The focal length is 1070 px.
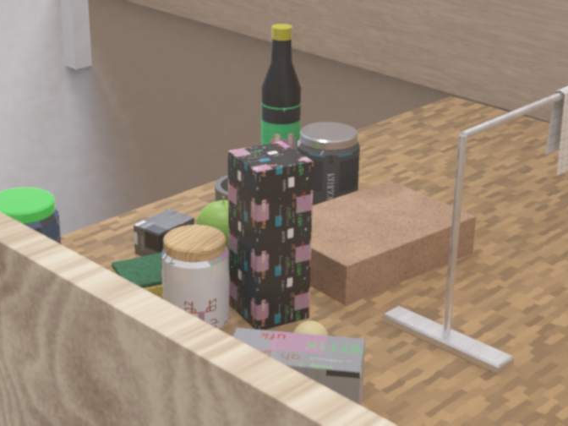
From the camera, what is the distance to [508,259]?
4.588ft

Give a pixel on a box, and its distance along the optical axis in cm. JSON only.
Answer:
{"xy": [270, 234], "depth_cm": 117.8}

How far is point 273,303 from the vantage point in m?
1.217

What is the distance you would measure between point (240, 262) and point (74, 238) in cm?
31.8

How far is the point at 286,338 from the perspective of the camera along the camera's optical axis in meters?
1.069

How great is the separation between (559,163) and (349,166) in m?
0.333

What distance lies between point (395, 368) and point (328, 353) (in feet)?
0.456

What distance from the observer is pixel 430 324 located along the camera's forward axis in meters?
1.220

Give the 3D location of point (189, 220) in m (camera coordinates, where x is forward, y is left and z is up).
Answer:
(1.400, 0.124, -0.009)

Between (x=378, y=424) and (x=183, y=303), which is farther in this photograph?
(x=183, y=303)

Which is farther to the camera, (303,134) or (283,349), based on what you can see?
(303,134)

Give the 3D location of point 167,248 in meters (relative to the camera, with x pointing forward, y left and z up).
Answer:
(1.181, 0.128, -0.039)

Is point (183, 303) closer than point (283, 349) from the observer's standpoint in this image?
No

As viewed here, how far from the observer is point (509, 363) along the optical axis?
3.788 ft

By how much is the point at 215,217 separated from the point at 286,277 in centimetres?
19.3

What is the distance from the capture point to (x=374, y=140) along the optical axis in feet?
5.913

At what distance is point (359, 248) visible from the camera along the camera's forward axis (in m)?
1.301

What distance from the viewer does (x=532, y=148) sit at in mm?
1778

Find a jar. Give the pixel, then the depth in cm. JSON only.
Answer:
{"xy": [197, 272], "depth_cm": 117.4}
